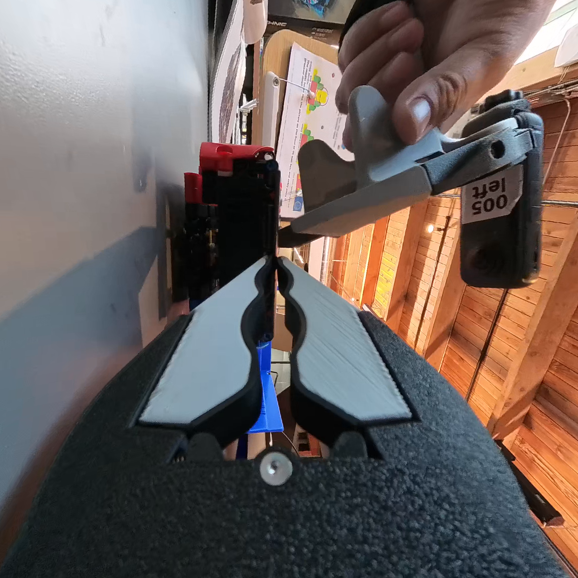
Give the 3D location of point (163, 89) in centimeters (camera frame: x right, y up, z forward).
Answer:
(-6.3, 9.8, 13.6)

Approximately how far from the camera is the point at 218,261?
15.1 cm

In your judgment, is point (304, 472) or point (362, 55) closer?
point (304, 472)

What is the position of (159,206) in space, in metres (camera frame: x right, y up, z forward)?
(-0.065, 0.041, 0.137)

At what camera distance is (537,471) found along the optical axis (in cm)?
281.1

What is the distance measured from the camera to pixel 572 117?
2.616 meters

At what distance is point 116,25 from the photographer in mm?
89

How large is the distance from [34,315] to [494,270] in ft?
0.791

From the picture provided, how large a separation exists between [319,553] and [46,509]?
47mm

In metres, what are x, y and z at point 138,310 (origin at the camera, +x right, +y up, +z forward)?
(-0.063, -0.009, 0.114)

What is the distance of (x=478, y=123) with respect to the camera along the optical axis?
0.201 meters

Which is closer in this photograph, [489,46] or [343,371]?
[343,371]

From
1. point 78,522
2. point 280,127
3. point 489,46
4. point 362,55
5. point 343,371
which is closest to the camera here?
point 78,522

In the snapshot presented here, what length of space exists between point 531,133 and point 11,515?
247 mm

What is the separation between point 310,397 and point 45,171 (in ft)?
0.262

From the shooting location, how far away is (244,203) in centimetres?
14.5

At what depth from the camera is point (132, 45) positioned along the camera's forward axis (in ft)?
0.333

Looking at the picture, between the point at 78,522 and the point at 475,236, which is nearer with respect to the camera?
the point at 78,522

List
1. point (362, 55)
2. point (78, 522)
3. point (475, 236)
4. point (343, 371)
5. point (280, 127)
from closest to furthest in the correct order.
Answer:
point (78, 522) < point (343, 371) < point (362, 55) < point (475, 236) < point (280, 127)

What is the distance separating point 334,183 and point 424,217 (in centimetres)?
512.3

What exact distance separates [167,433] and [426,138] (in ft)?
0.549

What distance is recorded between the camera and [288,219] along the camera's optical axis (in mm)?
600

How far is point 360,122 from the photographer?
0.422 feet
